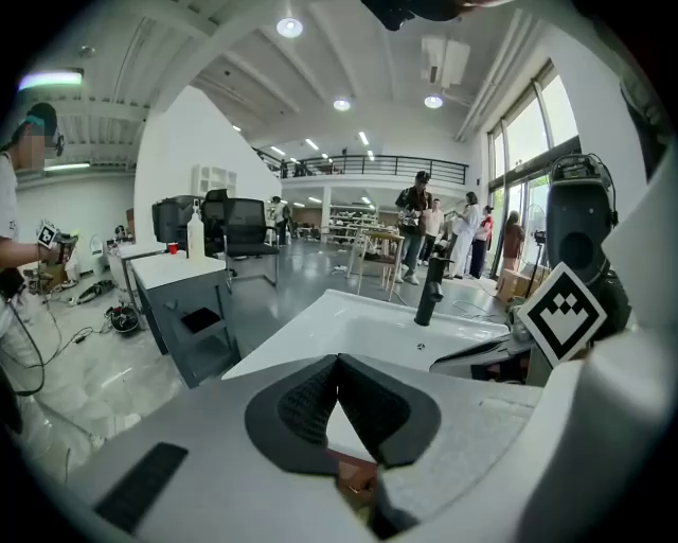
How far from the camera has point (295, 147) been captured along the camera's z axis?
220.11 inches

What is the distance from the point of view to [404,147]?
4318 mm

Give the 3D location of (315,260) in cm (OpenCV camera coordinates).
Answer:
(-47.1, -23.3, 309.1)

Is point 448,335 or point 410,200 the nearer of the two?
point 448,335

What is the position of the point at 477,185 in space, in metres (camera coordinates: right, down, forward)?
(3.971, -2.516, 3.424)

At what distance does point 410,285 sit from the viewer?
2.19m

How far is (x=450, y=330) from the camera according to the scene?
376mm

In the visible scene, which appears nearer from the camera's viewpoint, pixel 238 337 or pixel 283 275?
pixel 238 337

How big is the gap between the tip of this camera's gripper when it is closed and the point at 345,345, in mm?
280

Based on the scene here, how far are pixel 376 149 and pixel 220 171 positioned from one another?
4933 mm

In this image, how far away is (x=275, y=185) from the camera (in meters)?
4.22

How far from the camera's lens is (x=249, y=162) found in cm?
315.8

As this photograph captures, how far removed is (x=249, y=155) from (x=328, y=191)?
287.8cm

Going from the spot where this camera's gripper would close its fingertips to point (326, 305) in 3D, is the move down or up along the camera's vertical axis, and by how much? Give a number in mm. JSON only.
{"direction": "down", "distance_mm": 44}

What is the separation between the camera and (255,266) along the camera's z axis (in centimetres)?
233.9

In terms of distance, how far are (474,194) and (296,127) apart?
659.5cm

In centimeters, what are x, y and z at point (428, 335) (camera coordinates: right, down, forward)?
(23.0, 16.4, 36.7)

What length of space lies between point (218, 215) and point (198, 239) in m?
1.40

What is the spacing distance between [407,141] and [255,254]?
19.375ft

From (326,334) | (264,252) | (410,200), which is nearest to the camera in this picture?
(326,334)

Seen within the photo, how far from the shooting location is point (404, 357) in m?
0.36

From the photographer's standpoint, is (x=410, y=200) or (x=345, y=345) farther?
(x=410, y=200)

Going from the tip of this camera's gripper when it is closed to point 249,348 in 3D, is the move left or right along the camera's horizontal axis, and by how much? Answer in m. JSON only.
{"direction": "left", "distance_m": 0.546}

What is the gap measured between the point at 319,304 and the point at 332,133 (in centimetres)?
692.2

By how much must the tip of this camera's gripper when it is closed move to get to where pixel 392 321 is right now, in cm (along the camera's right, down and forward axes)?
(13.5, 8.0, 29.8)

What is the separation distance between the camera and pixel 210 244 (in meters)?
1.60

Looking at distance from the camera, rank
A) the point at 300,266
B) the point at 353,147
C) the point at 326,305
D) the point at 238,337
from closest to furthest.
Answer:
the point at 326,305
the point at 238,337
the point at 300,266
the point at 353,147
